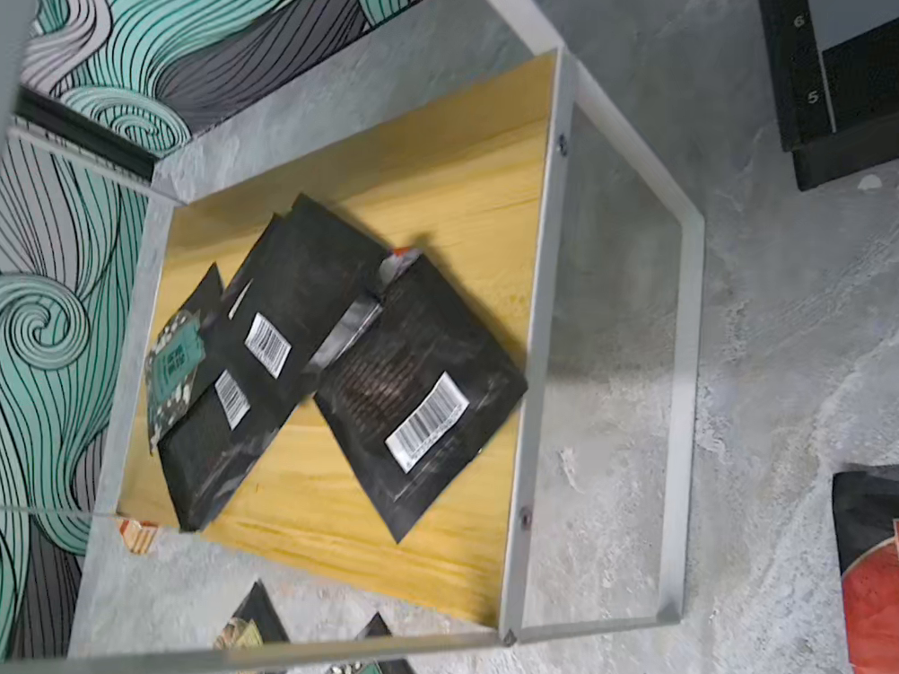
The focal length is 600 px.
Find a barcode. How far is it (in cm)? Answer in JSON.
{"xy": [425, 425], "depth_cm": 22.7}
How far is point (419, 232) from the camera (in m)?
0.252
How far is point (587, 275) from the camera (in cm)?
36.8
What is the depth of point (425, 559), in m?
0.219
